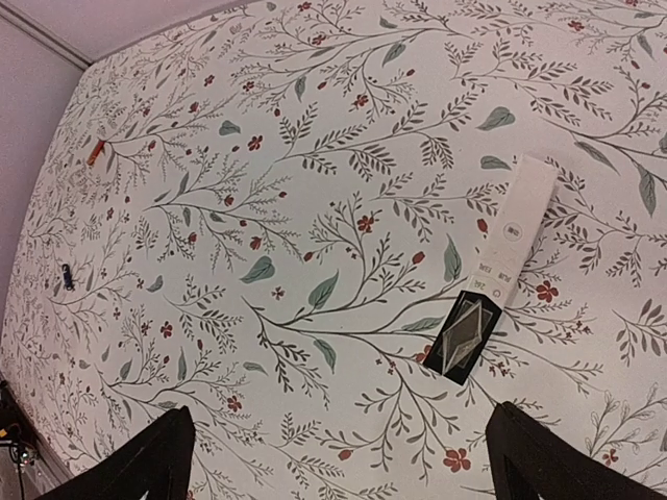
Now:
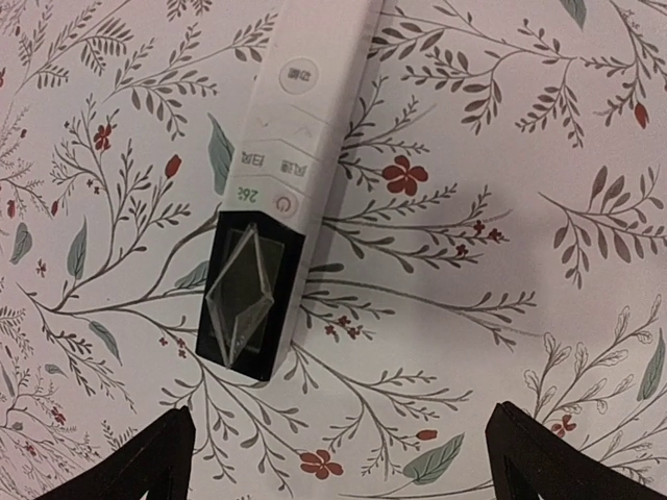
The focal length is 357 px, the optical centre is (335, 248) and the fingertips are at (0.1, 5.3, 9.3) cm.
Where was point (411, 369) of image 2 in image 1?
[530, 399]
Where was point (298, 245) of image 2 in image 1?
[498, 315]
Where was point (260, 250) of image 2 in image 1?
[481, 314]
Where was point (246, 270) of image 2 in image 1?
[470, 323]
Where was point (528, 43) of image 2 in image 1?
[620, 225]
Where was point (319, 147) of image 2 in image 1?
[518, 270]
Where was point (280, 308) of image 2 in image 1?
[481, 346]
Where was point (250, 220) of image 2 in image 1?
[478, 298]
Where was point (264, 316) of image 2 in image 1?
[472, 348]
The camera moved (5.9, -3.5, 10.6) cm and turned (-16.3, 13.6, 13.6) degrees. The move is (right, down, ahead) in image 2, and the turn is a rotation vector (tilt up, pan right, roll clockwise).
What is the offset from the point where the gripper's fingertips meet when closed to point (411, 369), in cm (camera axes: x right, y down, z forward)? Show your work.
Same point in image 1: (530, 399)
Lens distortion: too large to triangulate
Estimated depth ≈ 12.7 cm
Right of the camera ≈ 2.9 cm
Down from the camera ≈ 4.6 cm
From the fingertips = (right, down, depth) − fingertips = (2.9, 4.6, 12.7) − (0.1, 5.3, 9.3) = (2.8, -0.7, 3.4) cm
Is that point where the fingertips would close? no
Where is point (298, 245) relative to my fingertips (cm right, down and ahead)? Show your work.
Same point in image 1: (498, 315)
Lens distortion: too large to triangulate
Estimated depth ≈ 10.4 cm
Right of the camera = (x − centre x) × depth ÷ focal length = (298 − 335) × 10.4 ÷ 357 = -1.1 cm
Down from the camera = (y − centre y) × depth ÷ focal length = (245 − 248) × 10.4 ÷ 357 = -0.1 cm
From the fingertips = (right, down, depth) − fingertips = (-1.1, -0.1, 10.4) − (0.1, 5.3, 9.3) = (-1.2, -5.4, 1.1) cm
Is that point where the fingertips would close? no
